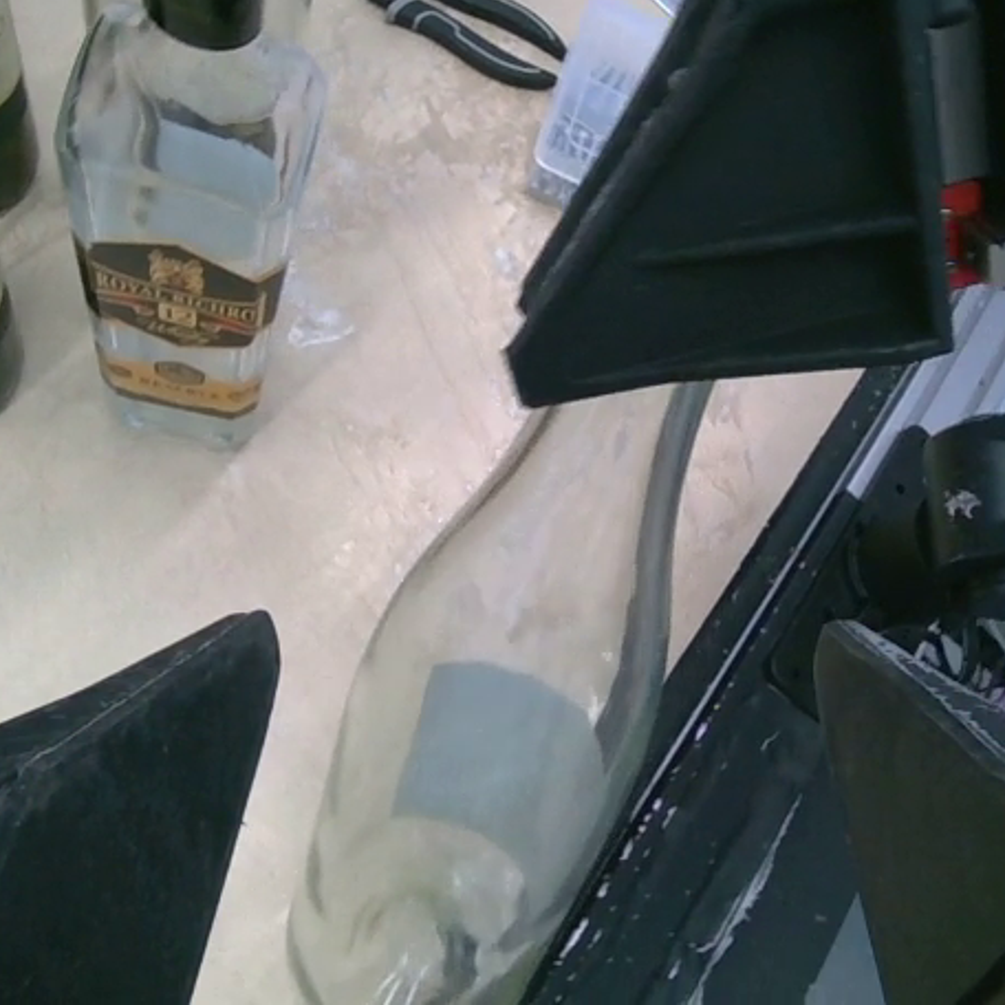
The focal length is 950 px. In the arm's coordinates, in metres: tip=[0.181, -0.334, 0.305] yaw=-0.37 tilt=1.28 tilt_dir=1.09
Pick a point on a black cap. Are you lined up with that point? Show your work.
Black cap: pixel (186, 3)
Spot straight below the gripper: (328, 802)
Gap right in the image ≈ -0.078 m
Gap up in the image ≈ 0.156 m
Image right, in the arm's axes = (cos(yaw), sin(yaw)) = (cos(-0.37), sin(-0.37)) = (0.932, -0.362)
Image up, in the arm's axes = (-sin(yaw), cos(yaw)) = (0.362, 0.932)
Move = gap right · image right + gap up · image up = -0.078 · (0.932, -0.362) + 0.156 · (0.362, 0.932) = (-0.016, 0.174) m
New position = tip + move = (0.181, -0.334) + (-0.016, 0.174) = (0.165, -0.160) m
Distance to move = √((-0.016)² + 0.174²) = 0.175 m
Lined up (within 0.02 m)? 0.175 ≥ 0.02, so no
